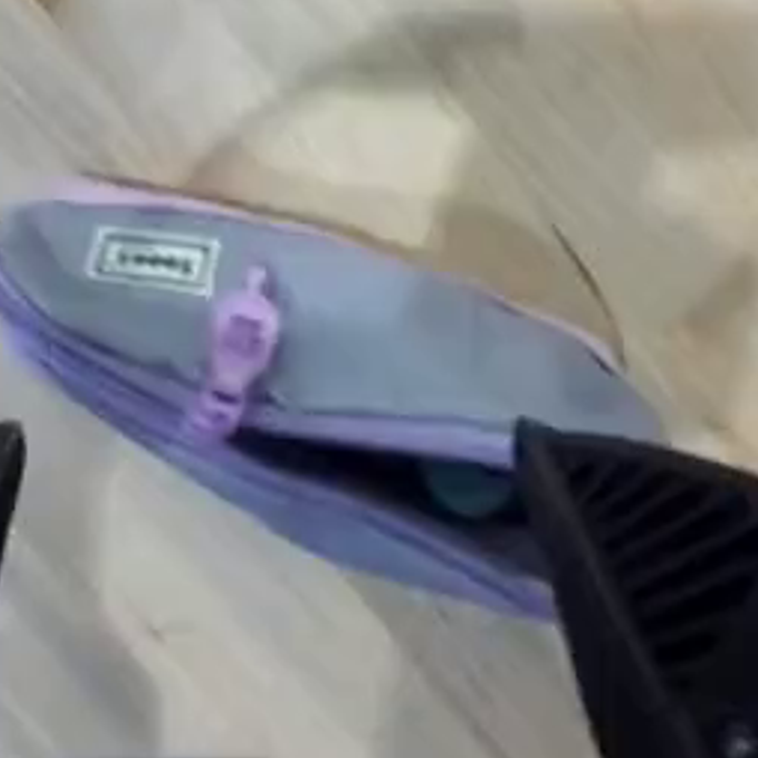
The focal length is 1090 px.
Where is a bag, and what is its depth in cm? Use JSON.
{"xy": [317, 374], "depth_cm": 30.2}
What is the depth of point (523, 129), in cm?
36.1
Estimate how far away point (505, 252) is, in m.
0.371
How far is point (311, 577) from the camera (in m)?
0.411
